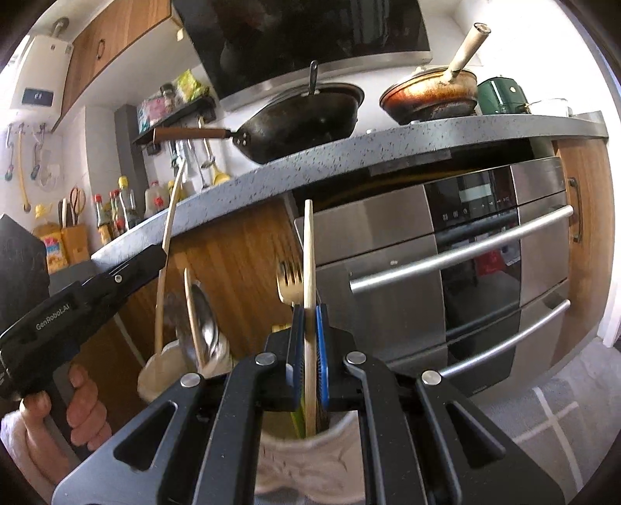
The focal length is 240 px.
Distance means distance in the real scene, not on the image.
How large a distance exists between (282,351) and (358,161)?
26.7 cm

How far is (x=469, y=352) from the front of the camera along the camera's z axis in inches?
14.59

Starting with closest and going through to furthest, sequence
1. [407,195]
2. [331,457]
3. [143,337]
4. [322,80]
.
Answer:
[331,457] < [407,195] < [143,337] < [322,80]

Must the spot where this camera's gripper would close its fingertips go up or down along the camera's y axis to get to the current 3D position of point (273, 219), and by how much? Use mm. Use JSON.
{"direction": "up", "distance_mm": 89}

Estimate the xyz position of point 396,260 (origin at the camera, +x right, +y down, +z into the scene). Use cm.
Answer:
(13.4, 0.9, 34.5)

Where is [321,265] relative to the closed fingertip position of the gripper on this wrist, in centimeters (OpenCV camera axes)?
(1.9, -2.0, 22.9)

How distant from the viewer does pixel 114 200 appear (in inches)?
26.55

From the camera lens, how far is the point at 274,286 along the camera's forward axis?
14.60 inches

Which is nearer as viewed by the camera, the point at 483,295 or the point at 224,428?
the point at 224,428

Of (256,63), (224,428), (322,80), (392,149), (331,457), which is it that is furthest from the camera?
(322,80)

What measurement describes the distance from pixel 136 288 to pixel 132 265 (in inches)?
0.64

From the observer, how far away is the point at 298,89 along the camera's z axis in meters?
0.441

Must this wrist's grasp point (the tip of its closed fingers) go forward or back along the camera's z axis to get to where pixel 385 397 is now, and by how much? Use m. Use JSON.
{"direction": "back", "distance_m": 0.069}

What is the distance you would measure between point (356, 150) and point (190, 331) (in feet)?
0.915

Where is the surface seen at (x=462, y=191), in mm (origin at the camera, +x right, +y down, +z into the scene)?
(243, -99, 311)

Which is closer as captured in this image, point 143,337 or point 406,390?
point 406,390

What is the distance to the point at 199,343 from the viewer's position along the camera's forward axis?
16.4 centimetres

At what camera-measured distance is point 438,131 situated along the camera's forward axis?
0.874 feet

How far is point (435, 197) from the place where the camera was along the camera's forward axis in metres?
0.318

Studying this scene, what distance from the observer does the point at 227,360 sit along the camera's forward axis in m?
0.149

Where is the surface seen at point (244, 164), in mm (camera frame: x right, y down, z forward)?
(-251, -359, 877)

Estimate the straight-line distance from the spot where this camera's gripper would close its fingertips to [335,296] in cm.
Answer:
24.3

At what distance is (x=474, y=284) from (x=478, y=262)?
0.040 m

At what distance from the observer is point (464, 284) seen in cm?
34.5

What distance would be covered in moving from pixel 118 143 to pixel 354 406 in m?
1.319

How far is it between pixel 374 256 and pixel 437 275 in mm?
115

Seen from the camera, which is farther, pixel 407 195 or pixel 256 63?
pixel 256 63
